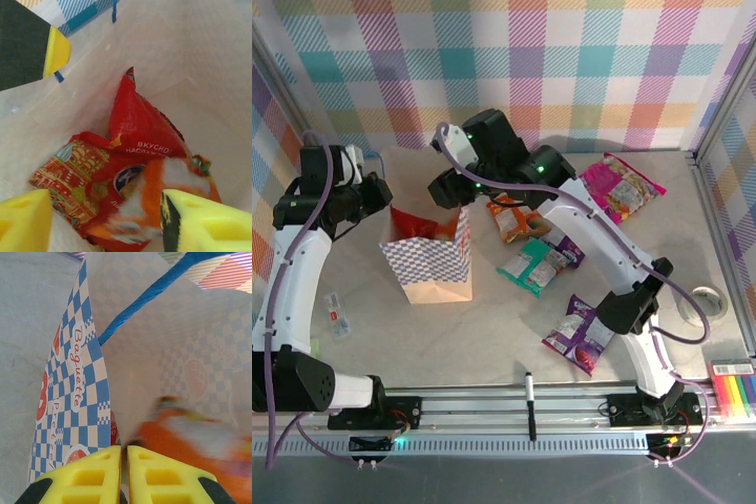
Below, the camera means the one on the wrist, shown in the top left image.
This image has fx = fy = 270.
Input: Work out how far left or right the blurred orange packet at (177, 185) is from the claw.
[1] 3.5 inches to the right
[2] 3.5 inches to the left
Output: [1] 3.5 inches to the right
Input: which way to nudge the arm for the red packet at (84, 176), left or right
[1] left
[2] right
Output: [1] left
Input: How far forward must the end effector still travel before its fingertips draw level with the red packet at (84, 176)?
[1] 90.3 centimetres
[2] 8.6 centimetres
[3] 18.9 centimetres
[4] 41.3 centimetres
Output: [3] 18.9 centimetres
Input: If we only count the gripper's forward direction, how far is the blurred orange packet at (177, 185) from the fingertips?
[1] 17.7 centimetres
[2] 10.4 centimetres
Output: [1] 17.7 centimetres
